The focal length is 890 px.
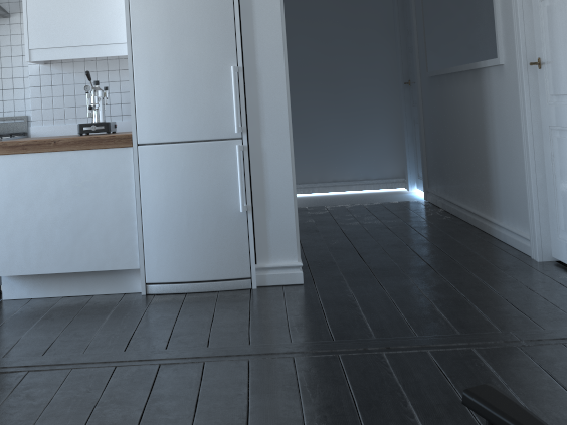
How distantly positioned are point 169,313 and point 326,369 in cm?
123

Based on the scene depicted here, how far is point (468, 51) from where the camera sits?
20.9 ft

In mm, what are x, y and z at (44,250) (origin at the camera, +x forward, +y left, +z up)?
(4858, 1307, -211)

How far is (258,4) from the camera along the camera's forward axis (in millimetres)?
4802

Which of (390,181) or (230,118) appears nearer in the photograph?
(230,118)

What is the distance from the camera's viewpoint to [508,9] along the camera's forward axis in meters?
5.38

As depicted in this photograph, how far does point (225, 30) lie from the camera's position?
15.5ft

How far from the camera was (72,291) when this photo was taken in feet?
16.3

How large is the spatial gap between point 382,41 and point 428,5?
204 cm

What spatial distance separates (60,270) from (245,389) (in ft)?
6.51

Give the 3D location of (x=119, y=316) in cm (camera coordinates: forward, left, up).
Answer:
(441, 80, -51)

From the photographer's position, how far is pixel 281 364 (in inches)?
138

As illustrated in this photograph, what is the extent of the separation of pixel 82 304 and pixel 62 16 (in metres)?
1.66

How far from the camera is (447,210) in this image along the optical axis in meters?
7.62

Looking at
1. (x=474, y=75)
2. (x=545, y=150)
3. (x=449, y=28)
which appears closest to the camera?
(x=545, y=150)

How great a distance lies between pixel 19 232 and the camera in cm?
484

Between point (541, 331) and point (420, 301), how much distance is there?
730 mm

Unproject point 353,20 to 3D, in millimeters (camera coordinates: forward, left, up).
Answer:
(9573, -772, 2088)

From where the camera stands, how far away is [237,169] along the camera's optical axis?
190 inches

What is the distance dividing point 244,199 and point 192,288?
56 cm

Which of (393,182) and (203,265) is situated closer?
(203,265)

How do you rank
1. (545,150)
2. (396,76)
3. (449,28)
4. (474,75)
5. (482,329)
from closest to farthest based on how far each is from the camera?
(482,329) → (545,150) → (474,75) → (449,28) → (396,76)

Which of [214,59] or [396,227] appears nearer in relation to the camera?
[214,59]
